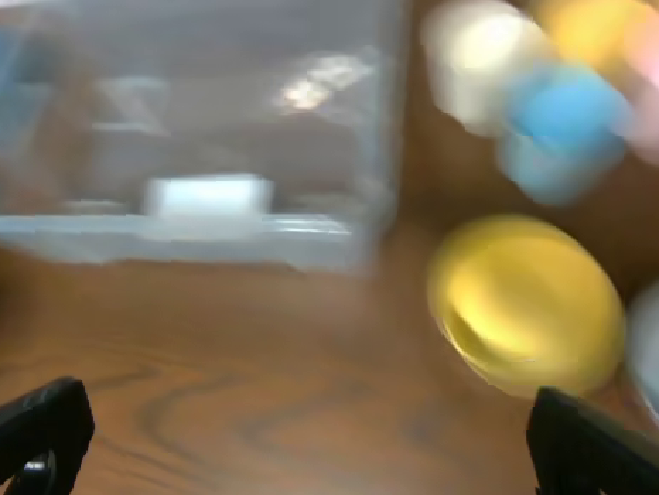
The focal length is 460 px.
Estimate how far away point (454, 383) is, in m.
0.361
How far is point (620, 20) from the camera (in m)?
0.365
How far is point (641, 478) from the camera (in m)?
0.061
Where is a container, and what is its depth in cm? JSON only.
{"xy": [195, 147], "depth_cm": 50.4}
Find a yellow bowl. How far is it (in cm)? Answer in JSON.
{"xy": [525, 303], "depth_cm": 36.1}
